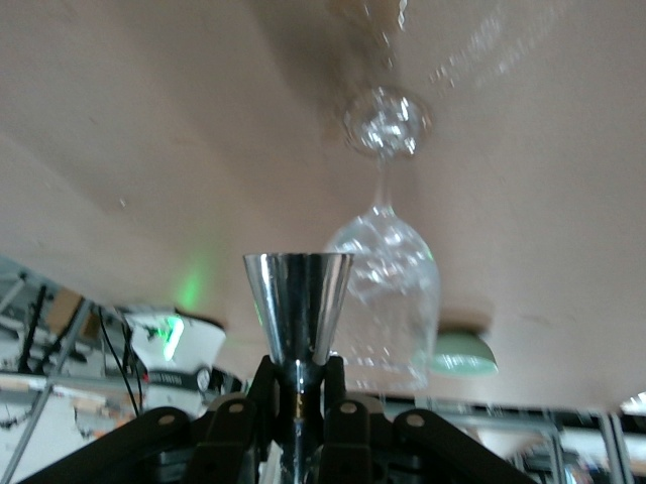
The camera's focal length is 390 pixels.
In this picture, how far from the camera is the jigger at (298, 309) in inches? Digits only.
5.1
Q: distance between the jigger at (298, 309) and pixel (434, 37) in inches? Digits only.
8.1
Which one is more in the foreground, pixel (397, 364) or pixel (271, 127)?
pixel (397, 364)
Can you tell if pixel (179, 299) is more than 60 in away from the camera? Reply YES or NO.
NO
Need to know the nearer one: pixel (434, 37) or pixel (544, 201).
pixel (434, 37)
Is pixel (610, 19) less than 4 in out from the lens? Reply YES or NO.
NO
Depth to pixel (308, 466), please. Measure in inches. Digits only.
5.2
